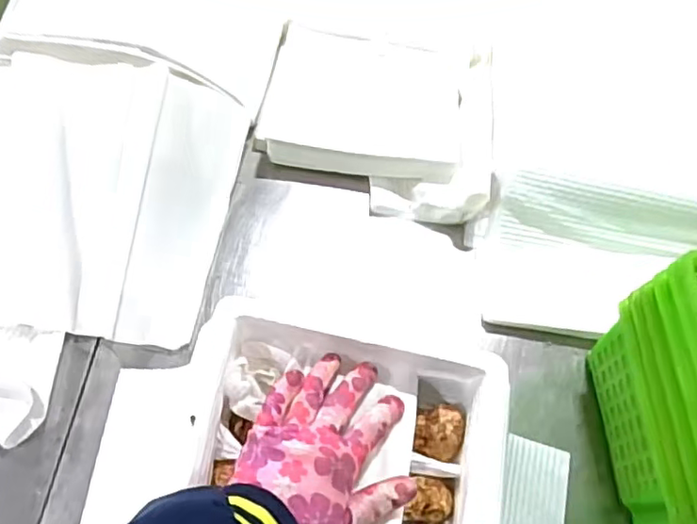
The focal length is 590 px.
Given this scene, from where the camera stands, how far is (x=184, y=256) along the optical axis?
0.58 metres

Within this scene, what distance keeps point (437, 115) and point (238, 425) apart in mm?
403

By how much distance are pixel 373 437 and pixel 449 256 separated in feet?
0.88

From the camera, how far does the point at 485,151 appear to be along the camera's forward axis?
61.7 cm

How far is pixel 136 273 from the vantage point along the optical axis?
1.820ft

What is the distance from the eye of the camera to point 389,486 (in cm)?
39.9

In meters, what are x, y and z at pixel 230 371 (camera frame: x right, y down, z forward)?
(-0.091, 0.084, 0.451)

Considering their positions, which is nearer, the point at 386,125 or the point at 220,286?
the point at 220,286

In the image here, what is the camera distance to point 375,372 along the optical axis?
0.46 metres

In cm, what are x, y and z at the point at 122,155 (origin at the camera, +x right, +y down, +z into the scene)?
(-22.1, -10.5, 57.6)

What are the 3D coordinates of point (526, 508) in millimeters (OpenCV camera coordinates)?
(156, 216, 514)

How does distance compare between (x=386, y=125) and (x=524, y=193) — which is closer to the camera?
(x=524, y=193)

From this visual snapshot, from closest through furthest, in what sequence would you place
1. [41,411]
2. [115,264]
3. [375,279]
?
[41,411], [115,264], [375,279]

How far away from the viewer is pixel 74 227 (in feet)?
1.84

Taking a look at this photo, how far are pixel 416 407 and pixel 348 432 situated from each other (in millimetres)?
71

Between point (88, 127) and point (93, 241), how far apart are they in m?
0.12

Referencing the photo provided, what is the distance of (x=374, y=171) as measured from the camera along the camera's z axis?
648 mm

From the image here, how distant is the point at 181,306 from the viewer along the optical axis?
1.851ft

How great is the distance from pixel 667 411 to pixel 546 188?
0.25 m

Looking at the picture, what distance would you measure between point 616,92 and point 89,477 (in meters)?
0.67

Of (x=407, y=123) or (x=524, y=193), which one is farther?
(x=407, y=123)

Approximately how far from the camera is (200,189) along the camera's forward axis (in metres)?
0.60

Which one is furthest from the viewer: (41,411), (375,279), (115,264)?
(375,279)
